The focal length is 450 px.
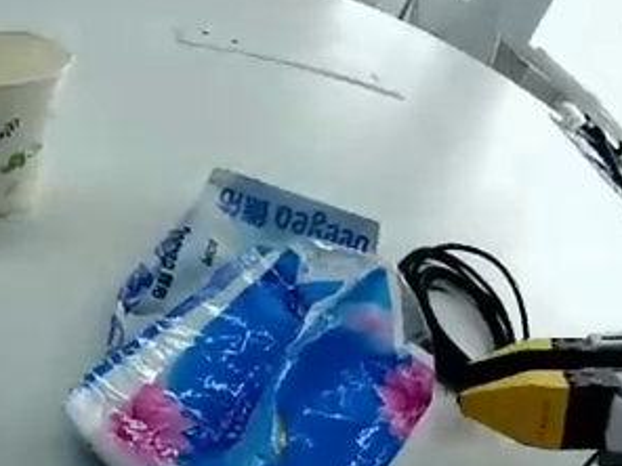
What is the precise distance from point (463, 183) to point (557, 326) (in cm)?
17.2

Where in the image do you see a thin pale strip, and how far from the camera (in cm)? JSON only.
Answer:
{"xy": [284, 59], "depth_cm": 48.0}

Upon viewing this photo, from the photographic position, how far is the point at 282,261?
0.664 feet

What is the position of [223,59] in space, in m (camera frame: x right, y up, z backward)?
(-0.077, 0.177, -0.420)

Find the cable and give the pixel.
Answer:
(463, 290)

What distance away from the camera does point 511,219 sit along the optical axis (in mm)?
460

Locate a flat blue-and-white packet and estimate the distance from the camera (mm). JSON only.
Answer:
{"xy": [284, 217], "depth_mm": 243}

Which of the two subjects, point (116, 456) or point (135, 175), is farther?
point (135, 175)

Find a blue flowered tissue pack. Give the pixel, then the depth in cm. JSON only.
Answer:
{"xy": [253, 395], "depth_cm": 15.1}

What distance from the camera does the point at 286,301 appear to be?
175 mm

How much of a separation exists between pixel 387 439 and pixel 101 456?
11.4 centimetres

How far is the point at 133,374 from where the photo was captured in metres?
0.135

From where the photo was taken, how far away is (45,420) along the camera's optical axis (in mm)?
133

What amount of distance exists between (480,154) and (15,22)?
0.562 metres

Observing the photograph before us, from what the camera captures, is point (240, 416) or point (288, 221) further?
point (288, 221)

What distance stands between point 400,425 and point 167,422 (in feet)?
0.334

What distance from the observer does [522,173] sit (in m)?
0.606

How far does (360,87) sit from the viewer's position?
519mm

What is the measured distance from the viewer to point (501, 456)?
0.745 feet

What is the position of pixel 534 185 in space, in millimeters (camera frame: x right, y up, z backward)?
(339, 83, -604)

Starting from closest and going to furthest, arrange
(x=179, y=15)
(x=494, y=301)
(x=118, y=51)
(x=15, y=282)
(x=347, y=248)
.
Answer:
(x=15, y=282) → (x=347, y=248) → (x=494, y=301) → (x=118, y=51) → (x=179, y=15)
